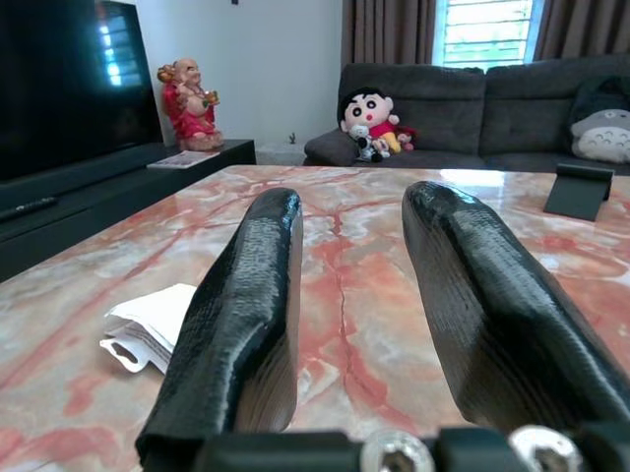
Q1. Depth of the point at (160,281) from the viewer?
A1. around 0.447 m

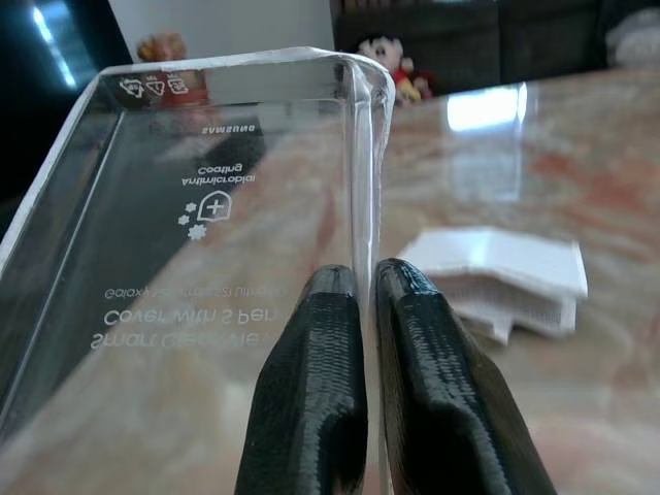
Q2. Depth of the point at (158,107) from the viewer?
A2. around 0.157 m

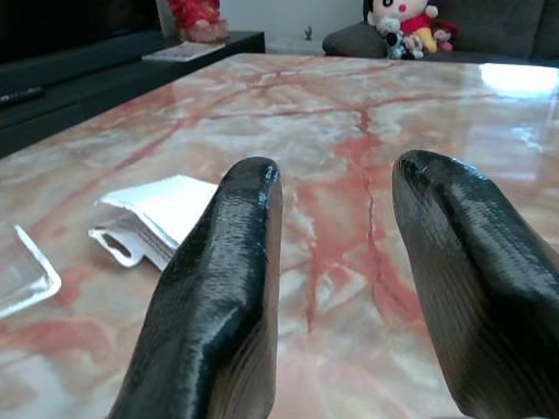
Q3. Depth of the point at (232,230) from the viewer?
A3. around 0.066 m

